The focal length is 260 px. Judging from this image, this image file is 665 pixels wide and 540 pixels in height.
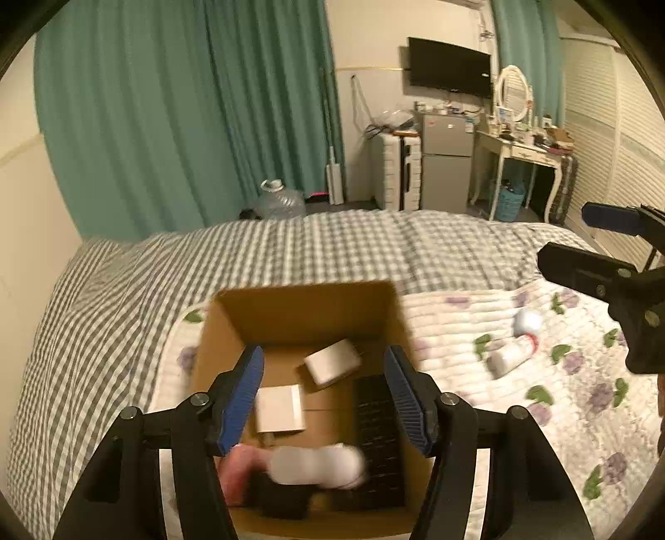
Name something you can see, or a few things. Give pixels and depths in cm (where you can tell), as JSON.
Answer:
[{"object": "water jug", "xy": [279, 202]}, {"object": "red band", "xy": [534, 342]}, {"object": "dressing table", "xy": [520, 150], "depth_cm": 124.7}, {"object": "small fridge", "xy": [445, 162], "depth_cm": 150.0}, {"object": "grey checked cover", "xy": [333, 245], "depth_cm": 42.9}, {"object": "open cardboard box", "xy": [291, 308], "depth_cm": 26.4}]

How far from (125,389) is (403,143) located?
176.8 cm

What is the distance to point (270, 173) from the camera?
2044 millimetres

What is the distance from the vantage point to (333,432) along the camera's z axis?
0.783 feet

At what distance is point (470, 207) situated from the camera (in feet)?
6.13

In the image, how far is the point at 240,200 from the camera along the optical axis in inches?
80.04

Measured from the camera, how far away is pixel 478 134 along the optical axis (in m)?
1.54

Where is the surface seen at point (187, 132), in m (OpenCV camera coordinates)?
(-0.813, -0.921, 1.189)

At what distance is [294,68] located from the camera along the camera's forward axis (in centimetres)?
144.3

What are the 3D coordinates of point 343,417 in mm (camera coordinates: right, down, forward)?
(23, 144, 250)

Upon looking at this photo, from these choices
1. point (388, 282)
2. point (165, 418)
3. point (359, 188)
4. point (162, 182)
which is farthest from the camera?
point (359, 188)

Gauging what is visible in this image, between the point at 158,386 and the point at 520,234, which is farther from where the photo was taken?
the point at 520,234

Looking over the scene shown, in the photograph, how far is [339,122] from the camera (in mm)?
1716

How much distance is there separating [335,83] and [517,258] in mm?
1861

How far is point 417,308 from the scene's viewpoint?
32.7 cm

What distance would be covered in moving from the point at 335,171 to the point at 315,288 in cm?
200.5

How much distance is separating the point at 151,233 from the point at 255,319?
1.08 metres

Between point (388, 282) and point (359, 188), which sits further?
point (359, 188)
